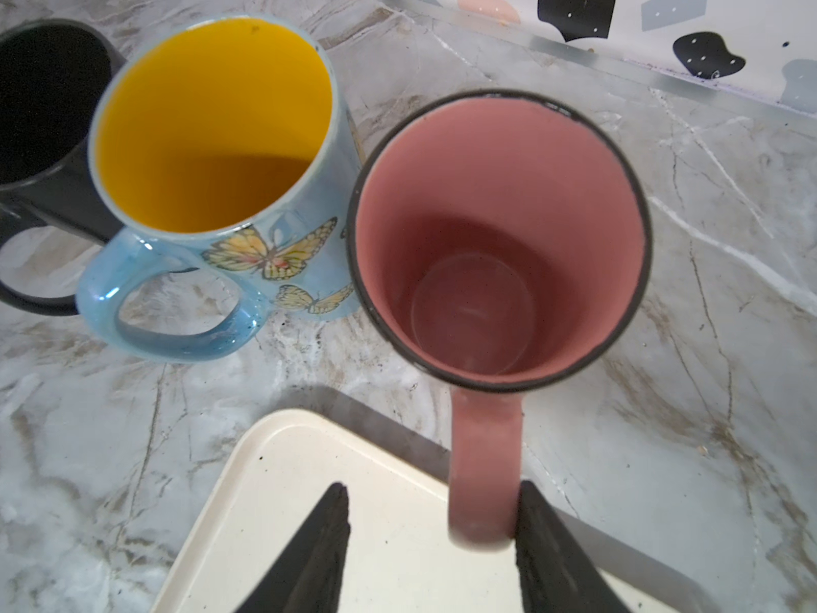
Input: To place a cup beside the teal mug @ <225, 160> on the side away from the black mug @ <25, 92>, should it go right or left of the teal mug @ <225, 160> in the image?
Output: Right
Input: Coming at the black mug @ <25, 92> from the side opposite the teal mug @ <225, 160>: is that the left or right in the camera image?
Output: Left
